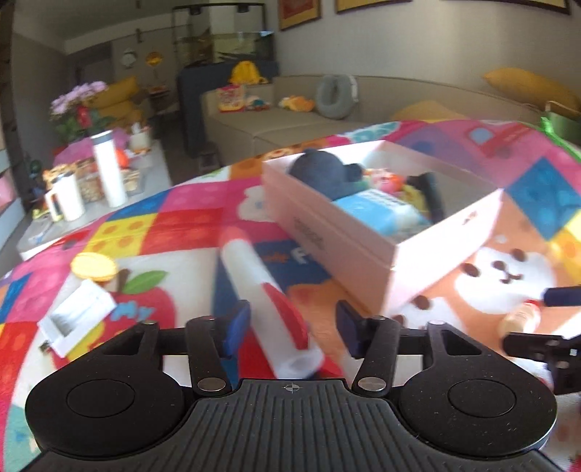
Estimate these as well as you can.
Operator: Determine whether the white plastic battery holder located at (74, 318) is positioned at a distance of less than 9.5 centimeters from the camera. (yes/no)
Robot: No.
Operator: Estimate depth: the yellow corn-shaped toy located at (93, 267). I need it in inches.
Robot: 8.6
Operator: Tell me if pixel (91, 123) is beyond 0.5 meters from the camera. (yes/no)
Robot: Yes.
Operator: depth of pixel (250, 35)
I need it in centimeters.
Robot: 225.2
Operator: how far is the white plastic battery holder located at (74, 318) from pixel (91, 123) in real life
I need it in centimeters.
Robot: 151.1
